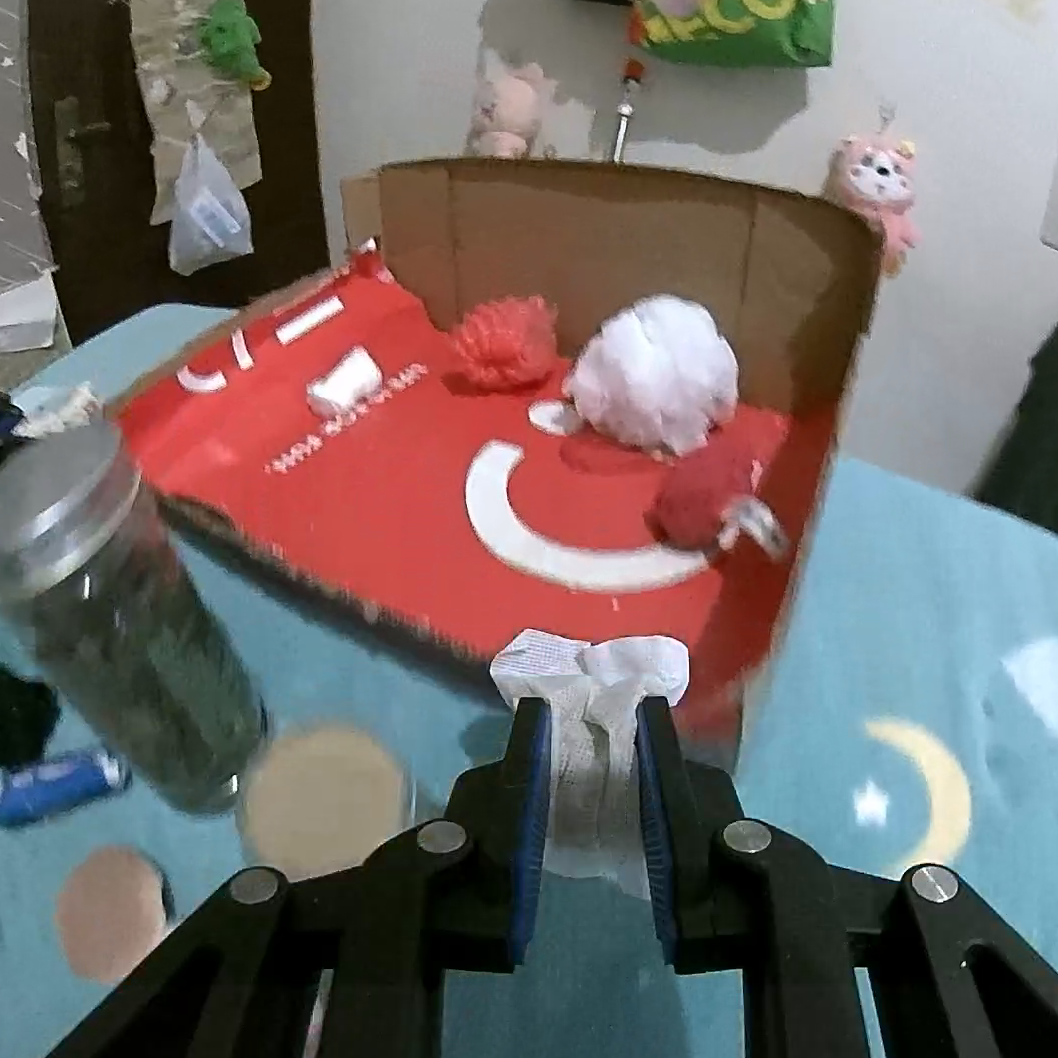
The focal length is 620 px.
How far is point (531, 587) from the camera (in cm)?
25.4
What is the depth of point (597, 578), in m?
0.259
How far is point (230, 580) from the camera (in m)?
0.254
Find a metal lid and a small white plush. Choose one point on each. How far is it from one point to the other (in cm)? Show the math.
Metal lid: pixel (64, 494), depth ≈ 9.9 cm
Small white plush: pixel (651, 382), depth ≈ 29.8 cm
Gap in the image plane ≈ 16.5 cm
Depth gap = 29.8 − 9.9 = 19.9 cm
Distance = √(gap in the image plane² + depth gap²) = √(16.5² + 19.9²) = 25.9 cm
